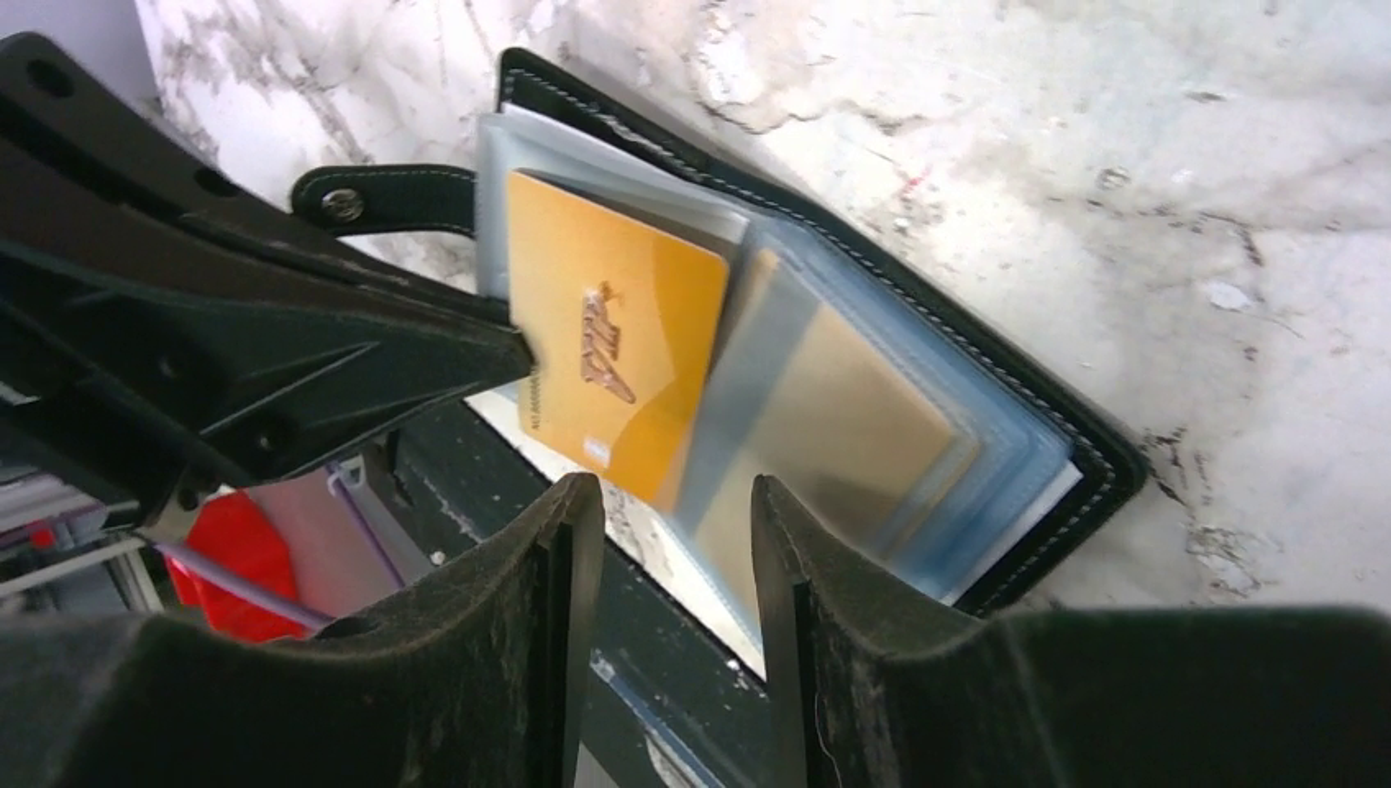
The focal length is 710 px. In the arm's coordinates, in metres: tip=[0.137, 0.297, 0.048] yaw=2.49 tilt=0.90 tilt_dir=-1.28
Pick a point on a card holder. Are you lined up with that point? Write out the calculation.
Card holder: at (538, 86)
Where the gripper would land if it went straight down: (747, 453)
Error right in the image: about -0.049 m
Error up in the image: about 0.079 m
Image right, in the arm's axes = (cos(yaw), sin(yaw)) = (cos(2.49), sin(2.49)) = (-0.795, 0.606)
Image up, in the arm's axes = (-sin(yaw), cos(yaw)) = (-0.606, -0.795)
Move = error right * image right + error up * image up = -0.049 * (-0.795, 0.606) + 0.079 * (-0.606, -0.795) = (-0.009, -0.092) m
Target = tip + move = (0.137, 0.297) + (-0.009, -0.092) = (0.128, 0.205) m
Length of the move = sqrt((-0.009)^2 + (-0.092)^2) = 0.092 m
Lined up (within 0.02 m)? 0.092 >= 0.02, so no
